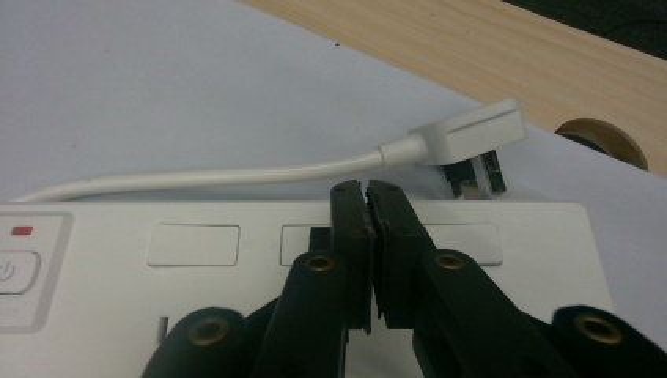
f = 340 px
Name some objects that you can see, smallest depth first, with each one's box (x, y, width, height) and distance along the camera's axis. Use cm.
- white power strip: [0, 202, 612, 176]; 11.1 cm
- white power plug: [14, 99, 511, 103]; 12.0 cm

